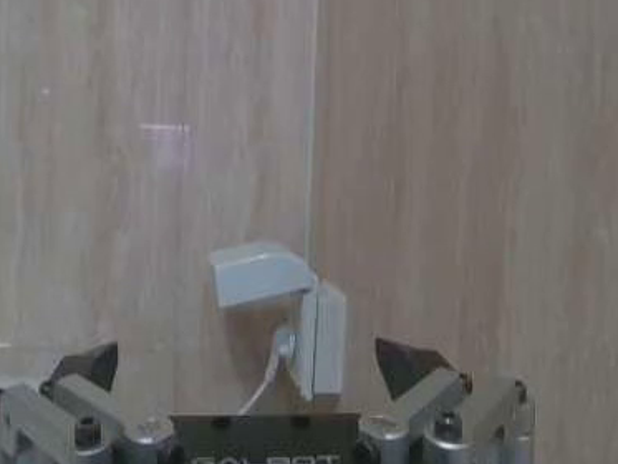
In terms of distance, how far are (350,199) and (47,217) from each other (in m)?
0.383

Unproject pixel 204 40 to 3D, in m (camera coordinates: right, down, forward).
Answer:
(-0.139, -0.193, 0.706)

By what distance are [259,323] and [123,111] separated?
276 millimetres

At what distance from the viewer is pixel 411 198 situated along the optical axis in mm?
508

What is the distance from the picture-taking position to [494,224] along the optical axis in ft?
1.291

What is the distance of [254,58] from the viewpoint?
72.2 centimetres

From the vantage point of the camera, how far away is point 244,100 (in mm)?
718

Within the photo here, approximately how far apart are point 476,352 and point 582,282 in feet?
0.358

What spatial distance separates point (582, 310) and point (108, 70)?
0.574 m

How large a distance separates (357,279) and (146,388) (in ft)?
0.952

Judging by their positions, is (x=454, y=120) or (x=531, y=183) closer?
(x=531, y=183)

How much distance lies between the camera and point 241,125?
0.716 meters

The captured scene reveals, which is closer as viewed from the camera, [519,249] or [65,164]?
[519,249]

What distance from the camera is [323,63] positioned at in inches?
29.28

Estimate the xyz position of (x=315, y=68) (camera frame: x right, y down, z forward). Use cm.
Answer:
(0.9, -16.8, 74.4)

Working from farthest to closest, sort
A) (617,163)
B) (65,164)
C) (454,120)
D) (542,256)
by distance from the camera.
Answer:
1. (65,164)
2. (454,120)
3. (542,256)
4. (617,163)

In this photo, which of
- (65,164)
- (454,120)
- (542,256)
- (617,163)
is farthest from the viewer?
(65,164)

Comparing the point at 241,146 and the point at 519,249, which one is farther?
the point at 241,146

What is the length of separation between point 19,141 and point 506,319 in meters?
0.579

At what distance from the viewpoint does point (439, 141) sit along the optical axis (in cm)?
46.5

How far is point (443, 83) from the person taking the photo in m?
0.459

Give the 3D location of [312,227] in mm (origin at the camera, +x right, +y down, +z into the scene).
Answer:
(4, -4, 738)

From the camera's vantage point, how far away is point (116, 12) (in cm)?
67.6
